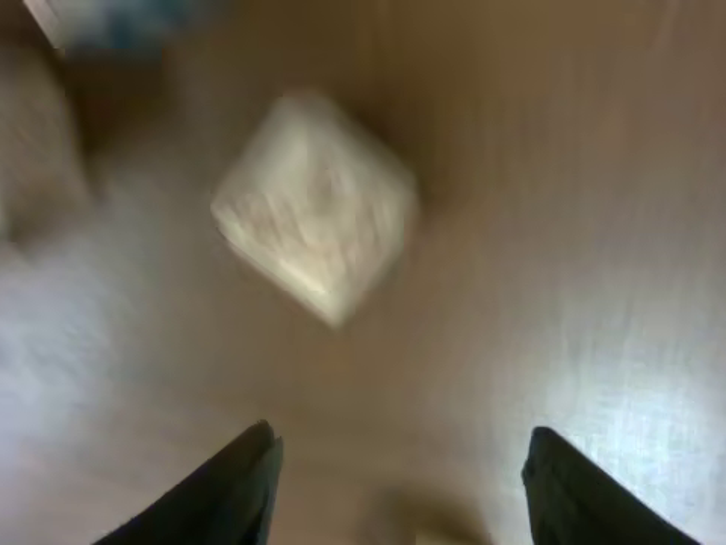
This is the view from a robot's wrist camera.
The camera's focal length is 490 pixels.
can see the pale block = True.
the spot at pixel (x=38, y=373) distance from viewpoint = 17 cm.
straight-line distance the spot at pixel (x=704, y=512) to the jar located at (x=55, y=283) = Not in view.
